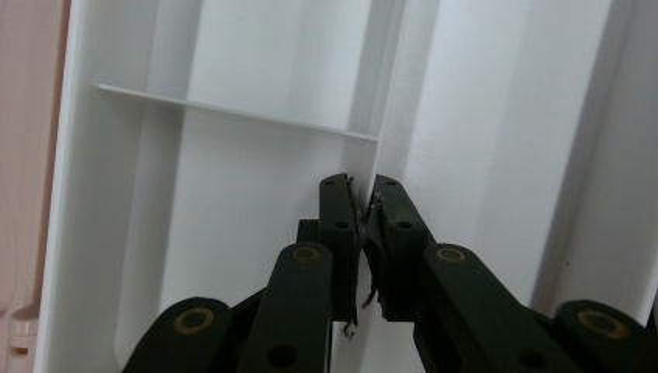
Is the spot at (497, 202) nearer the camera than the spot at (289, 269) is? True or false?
False
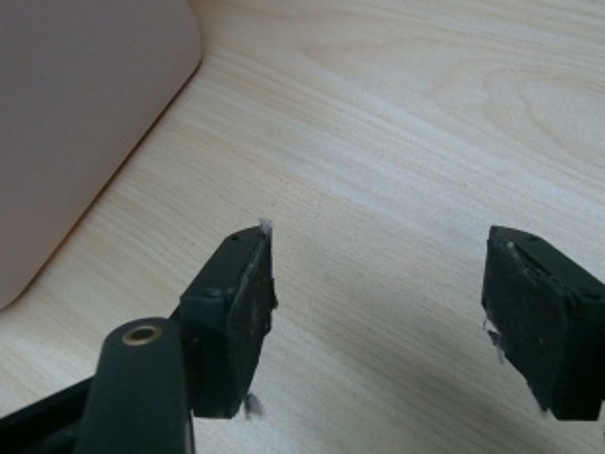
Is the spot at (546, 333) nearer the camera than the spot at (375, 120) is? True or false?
True
